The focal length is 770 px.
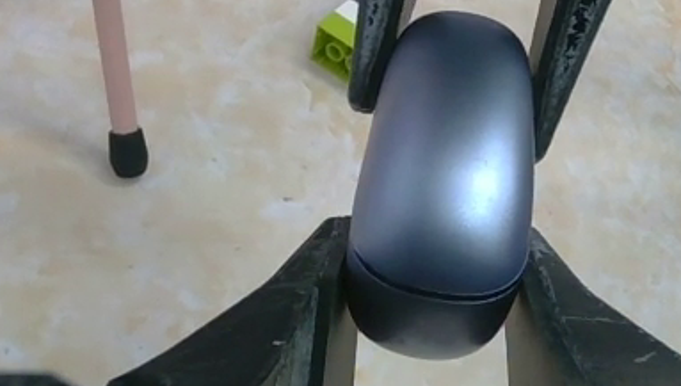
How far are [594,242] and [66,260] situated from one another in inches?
11.90

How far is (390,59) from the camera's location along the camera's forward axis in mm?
134

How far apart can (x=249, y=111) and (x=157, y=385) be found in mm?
414

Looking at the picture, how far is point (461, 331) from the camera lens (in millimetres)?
111

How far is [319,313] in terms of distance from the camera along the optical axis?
0.102m

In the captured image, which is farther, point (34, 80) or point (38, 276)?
point (34, 80)

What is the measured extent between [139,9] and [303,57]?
0.366ft

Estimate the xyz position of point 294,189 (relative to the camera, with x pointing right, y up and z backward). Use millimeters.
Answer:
(-25, 3, -454)

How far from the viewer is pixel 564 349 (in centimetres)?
8.4

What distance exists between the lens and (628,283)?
0.457 meters

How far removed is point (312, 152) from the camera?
1.549 feet

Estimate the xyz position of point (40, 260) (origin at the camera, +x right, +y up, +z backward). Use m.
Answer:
(-0.147, -0.033, -0.402)

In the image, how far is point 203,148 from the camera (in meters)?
0.459

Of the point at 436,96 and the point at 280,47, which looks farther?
the point at 280,47

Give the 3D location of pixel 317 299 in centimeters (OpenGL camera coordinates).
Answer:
(-0.3, -1.4, -10.5)

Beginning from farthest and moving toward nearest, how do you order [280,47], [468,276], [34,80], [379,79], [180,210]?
[280,47], [34,80], [180,210], [379,79], [468,276]

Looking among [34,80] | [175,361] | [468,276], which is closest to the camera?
[175,361]

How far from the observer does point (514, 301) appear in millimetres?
110

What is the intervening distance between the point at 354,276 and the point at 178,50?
0.415 m

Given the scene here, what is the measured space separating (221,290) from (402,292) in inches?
12.20

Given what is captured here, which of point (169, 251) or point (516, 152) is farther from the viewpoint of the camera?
point (169, 251)

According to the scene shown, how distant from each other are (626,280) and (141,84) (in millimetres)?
319

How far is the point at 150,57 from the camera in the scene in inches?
19.44
